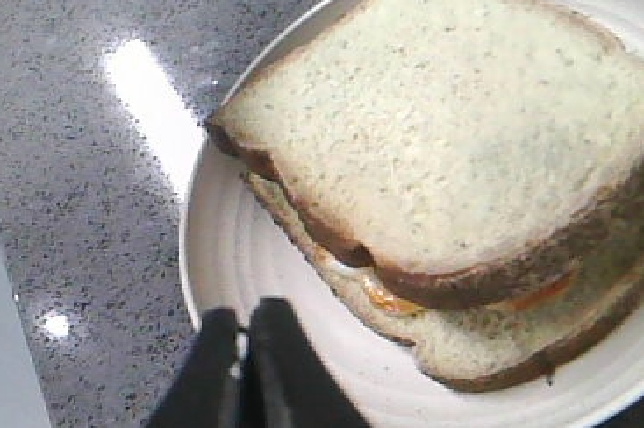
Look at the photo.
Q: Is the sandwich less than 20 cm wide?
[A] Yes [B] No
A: A
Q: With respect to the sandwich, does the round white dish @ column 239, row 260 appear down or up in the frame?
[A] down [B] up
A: A
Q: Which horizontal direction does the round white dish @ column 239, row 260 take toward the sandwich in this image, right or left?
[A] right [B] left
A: A
